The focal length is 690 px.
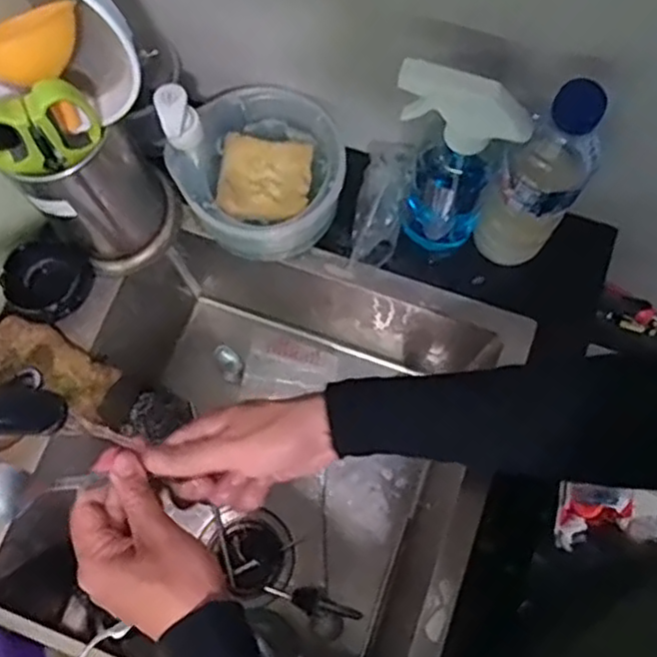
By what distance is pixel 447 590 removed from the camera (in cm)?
57.6

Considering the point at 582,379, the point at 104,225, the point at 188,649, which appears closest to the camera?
the point at 188,649

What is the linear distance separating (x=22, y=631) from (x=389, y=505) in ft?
1.28

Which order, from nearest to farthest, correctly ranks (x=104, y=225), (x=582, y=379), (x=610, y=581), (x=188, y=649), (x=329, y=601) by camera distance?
(x=188, y=649)
(x=582, y=379)
(x=610, y=581)
(x=104, y=225)
(x=329, y=601)

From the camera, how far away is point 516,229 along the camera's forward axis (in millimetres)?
571

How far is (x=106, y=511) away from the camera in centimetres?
47.3

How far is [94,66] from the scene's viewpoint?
495 mm

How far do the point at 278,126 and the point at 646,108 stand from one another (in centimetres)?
31.4

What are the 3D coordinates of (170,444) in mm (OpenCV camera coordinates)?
(-113, 83, 493)

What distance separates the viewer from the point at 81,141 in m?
0.51

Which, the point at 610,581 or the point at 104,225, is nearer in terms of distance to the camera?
the point at 610,581

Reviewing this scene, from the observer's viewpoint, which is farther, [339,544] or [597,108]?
[339,544]

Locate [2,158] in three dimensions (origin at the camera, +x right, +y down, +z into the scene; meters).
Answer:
(-0.227, -0.118, 0.482)

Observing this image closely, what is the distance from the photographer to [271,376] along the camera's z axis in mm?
781

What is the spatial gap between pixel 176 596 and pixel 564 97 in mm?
394

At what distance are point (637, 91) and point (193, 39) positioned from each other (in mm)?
369

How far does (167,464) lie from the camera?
0.48m

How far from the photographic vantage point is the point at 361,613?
76.3 cm

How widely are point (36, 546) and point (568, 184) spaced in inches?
22.66

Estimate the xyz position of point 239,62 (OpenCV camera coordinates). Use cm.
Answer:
(-7.9, -23.5, 60.8)

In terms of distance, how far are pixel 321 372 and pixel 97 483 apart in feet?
1.15

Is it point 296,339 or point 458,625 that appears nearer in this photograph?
point 458,625

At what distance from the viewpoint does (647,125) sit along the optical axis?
1.866 ft
